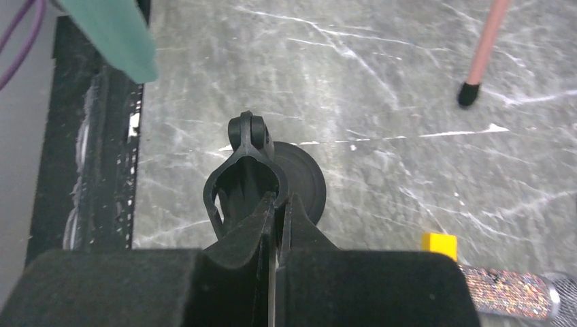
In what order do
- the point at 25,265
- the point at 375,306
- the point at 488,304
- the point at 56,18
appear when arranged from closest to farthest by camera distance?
1. the point at 375,306
2. the point at 488,304
3. the point at 25,265
4. the point at 56,18

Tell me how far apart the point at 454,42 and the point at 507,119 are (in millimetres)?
112

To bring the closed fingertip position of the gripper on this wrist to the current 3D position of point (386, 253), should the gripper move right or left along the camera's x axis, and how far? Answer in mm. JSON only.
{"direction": "right", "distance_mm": 16}

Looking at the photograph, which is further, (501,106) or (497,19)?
(501,106)

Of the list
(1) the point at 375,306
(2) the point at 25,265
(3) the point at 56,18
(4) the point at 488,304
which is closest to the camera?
(1) the point at 375,306

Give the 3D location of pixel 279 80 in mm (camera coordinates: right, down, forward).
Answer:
(-18, -101, 365)

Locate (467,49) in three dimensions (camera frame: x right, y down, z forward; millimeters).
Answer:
(212, -138, 359)

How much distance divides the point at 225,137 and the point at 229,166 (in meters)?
0.203

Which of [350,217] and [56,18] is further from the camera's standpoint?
[56,18]

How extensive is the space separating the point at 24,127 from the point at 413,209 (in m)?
0.479

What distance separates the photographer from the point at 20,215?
0.340m

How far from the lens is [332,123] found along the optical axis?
347 millimetres

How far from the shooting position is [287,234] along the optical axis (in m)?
0.090

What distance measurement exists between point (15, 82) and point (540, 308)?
0.636 metres

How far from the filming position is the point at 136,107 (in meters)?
0.367

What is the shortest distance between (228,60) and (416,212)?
0.950 feet

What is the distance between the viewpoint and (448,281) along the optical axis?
0.032 meters

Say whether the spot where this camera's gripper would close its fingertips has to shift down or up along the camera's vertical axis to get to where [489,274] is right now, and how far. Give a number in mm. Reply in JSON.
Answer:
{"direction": "down", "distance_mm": 83}

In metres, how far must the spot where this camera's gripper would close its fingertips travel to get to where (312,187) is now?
0.175

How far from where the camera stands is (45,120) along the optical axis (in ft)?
1.203

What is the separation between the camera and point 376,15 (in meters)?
0.378

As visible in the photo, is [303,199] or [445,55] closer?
[303,199]

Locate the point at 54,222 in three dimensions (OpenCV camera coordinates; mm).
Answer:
(-274, 69, 335)

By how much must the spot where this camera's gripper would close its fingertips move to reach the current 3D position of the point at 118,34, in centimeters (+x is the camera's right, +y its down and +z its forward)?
(-9.0, -8.8, 1.0)

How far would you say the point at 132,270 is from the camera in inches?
1.28

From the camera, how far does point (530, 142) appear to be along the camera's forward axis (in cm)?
32.7

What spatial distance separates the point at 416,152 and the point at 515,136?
113mm
